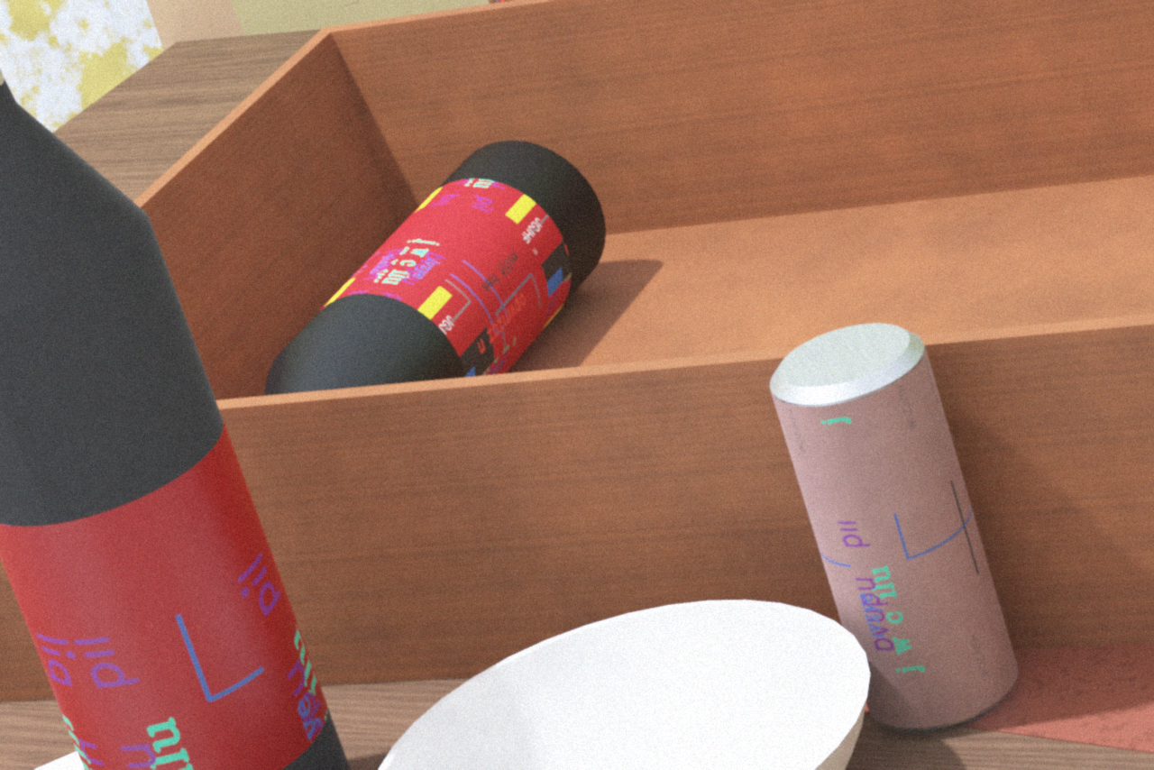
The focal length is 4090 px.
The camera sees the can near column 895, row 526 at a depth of 135 cm.
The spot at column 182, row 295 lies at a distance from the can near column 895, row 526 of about 51 cm.
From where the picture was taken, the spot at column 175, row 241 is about 177 cm away.
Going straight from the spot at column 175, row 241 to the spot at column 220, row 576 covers 41 cm.
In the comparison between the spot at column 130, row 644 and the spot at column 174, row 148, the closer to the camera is the spot at column 130, row 644.
